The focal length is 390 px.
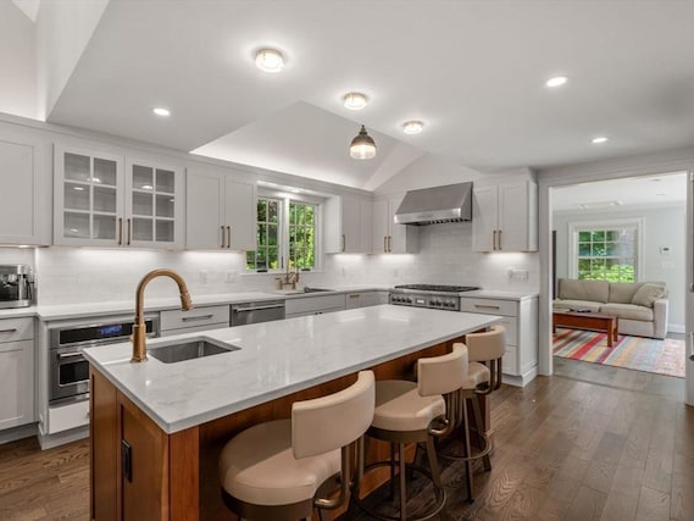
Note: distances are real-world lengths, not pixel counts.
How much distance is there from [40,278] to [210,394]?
2820mm

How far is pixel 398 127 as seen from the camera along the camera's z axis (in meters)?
3.09

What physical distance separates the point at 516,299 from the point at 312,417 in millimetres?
3516

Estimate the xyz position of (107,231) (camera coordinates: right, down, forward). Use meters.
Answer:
(-2.03, -0.25, 3.26)

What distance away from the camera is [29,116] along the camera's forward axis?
317 centimetres

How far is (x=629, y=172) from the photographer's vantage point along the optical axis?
401 cm

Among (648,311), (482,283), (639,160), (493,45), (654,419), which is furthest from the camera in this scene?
(648,311)

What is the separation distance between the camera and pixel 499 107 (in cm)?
273

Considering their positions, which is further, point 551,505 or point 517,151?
point 517,151

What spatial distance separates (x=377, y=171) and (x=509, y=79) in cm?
342

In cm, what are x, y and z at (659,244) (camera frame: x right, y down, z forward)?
(590, -30, 736)

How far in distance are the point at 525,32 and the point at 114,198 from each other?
3.23 m

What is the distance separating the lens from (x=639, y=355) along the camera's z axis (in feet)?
17.5

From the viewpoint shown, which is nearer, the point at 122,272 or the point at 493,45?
the point at 493,45

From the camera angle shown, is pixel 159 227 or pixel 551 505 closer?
pixel 551 505

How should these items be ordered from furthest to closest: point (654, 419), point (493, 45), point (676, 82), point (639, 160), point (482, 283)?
point (482, 283)
point (639, 160)
point (654, 419)
point (676, 82)
point (493, 45)

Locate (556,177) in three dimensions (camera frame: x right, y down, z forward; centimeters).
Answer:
(241, -95, 447)

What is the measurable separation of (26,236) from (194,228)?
128 cm

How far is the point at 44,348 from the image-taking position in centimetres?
268

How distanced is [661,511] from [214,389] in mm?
2442

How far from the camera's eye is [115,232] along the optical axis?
3.29 metres

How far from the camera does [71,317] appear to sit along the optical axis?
2747 millimetres

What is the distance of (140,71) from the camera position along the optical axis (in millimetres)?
2168
